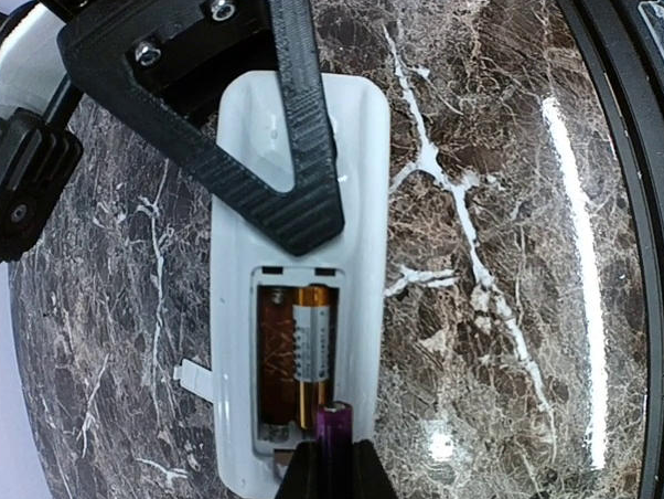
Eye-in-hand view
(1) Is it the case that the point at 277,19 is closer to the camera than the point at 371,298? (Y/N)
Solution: Y
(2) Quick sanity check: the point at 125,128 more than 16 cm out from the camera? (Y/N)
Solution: Y
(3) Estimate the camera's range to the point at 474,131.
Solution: 20.0 cm
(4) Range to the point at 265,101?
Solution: 9.3 cm
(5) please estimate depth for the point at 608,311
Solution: 16.8 cm
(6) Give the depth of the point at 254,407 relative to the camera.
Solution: 9.6 cm
